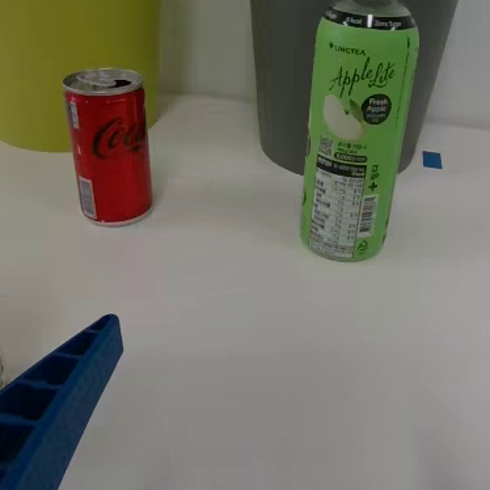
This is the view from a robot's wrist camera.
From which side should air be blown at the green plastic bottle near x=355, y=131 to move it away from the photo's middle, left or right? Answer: Left.
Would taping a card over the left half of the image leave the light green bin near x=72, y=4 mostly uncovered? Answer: No.
